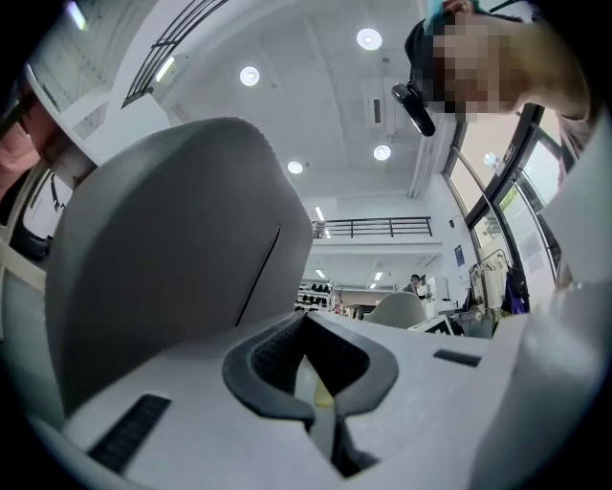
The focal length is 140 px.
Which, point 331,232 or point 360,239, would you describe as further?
point 331,232

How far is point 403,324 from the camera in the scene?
0.778 m

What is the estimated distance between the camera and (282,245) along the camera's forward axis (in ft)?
0.798

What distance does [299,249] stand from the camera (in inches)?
11.79

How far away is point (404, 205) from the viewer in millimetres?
4655

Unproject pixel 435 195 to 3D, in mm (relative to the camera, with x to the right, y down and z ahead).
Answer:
(4097, -1466, 3494)

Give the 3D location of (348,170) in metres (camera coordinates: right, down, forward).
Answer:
(1.808, -2.960, 5.474)

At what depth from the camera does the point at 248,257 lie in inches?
7.10

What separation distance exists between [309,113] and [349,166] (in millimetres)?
2504

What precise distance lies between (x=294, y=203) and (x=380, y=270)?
6.293m

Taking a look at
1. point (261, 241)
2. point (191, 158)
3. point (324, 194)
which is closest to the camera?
point (191, 158)

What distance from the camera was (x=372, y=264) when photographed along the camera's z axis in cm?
504.6

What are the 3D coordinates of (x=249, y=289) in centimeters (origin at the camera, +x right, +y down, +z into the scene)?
(-7.7, 6.5, 18.7)

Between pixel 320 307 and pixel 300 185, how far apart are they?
203.19 inches

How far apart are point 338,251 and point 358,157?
3.667 meters

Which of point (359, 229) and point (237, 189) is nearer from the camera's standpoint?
point (237, 189)

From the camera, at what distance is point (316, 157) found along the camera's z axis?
5.206 meters

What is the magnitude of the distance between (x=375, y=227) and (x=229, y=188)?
5221 millimetres

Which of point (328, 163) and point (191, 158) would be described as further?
point (328, 163)

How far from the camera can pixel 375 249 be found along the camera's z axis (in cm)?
409.6

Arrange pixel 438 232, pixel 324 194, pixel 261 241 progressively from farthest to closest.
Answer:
pixel 324 194, pixel 438 232, pixel 261 241

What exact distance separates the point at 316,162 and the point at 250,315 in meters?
6.220

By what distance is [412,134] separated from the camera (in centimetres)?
326.1
